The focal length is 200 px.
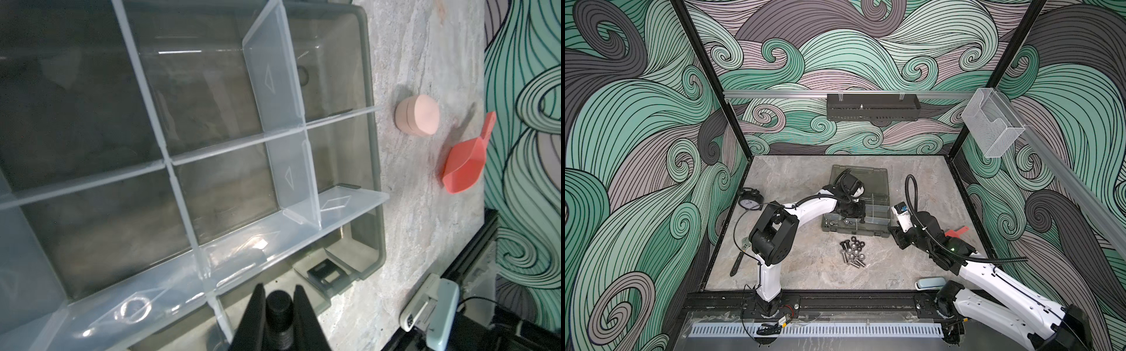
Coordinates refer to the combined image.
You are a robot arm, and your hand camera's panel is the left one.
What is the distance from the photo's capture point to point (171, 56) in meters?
0.12

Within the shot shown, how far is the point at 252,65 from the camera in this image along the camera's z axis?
0.14 metres

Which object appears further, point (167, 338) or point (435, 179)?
point (435, 179)

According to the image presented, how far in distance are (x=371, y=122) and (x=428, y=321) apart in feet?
1.00

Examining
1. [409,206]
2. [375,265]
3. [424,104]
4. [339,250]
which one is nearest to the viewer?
[375,265]

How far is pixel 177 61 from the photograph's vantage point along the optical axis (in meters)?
0.13

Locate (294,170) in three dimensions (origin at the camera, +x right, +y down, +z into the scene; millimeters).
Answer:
(12, -6, 134)

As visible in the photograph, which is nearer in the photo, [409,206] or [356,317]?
[356,317]

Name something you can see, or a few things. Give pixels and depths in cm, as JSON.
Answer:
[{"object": "red scoop", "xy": [465, 164], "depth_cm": 31.2}]

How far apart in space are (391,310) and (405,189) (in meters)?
0.17

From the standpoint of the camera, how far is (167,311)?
92 mm

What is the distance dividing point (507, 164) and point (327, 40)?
53.2 centimetres

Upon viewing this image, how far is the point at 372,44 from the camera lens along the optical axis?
21.4cm

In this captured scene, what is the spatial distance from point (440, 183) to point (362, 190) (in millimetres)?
238

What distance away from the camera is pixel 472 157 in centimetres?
31.1

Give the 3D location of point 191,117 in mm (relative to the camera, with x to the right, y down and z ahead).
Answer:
(-58, -40, 135)

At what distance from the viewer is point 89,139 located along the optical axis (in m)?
0.11

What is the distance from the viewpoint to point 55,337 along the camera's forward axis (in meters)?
0.09
